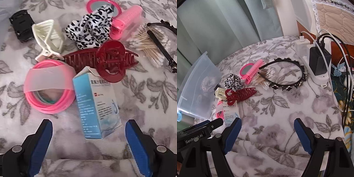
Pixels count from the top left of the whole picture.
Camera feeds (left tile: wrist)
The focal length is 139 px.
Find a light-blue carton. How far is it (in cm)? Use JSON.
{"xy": [97, 107], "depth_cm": 13.8}
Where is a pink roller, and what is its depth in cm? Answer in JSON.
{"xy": [126, 21], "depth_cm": 21.3}
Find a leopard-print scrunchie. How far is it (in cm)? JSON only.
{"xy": [88, 27], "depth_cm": 17.8}
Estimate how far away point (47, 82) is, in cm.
15.9
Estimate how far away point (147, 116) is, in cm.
18.9
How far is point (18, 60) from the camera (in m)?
0.188
